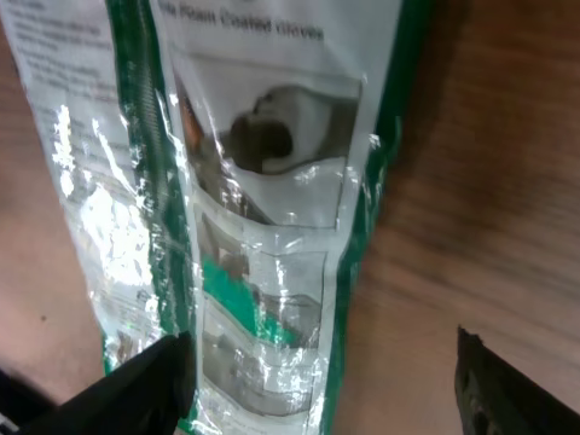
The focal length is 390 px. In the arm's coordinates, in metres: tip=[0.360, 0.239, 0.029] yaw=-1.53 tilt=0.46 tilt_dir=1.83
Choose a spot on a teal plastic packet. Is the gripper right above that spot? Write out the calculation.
Teal plastic packet: at (216, 104)
Where the gripper would land: (364, 280)
Offset right in the image: about -0.036 m
Offset up in the image: about 0.053 m
Image right, in the arm's axes = (cos(yaw), sin(yaw)) = (cos(-1.53), sin(-1.53)) = (0.041, -0.999)
Image up, in the arm's axes = (-sin(yaw), cos(yaw)) = (0.999, 0.041)
Move = offset right * image right + offset up * image up = -0.036 * (0.041, -0.999) + 0.053 * (0.999, 0.041) = (0.051, 0.038) m
Goal = tip + move = (0.360, 0.239) + (0.051, 0.038) = (0.411, 0.277) m
Distance to move = sqrt(0.051^2 + 0.038^2) = 0.064 m
Lined up (within 0.02 m)? 0.064 >= 0.02, so no
